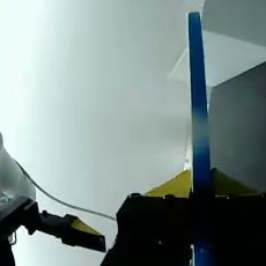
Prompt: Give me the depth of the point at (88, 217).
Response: 1.68 m

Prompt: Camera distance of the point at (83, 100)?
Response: 1.60 m

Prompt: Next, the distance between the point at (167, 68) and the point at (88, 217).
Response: 1.17 m

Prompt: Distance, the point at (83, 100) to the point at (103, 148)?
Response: 0.34 m

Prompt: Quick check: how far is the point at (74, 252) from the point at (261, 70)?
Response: 1.85 m

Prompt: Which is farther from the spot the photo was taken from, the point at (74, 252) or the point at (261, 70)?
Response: The point at (74, 252)

